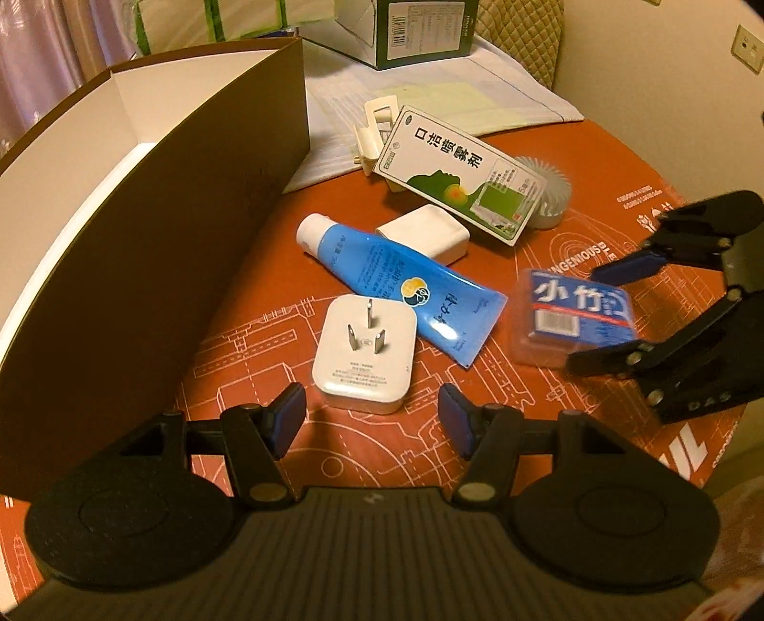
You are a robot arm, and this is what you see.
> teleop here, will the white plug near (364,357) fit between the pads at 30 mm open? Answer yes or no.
No
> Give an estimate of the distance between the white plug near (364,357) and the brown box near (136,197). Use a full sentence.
The straight-line distance between the white plug near (364,357) and the brown box near (136,197) is 132 mm.
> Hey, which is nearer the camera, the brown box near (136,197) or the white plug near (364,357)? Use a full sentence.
Looking at the brown box near (136,197) and the white plug near (364,357), what sits nearer the lens is the brown box.
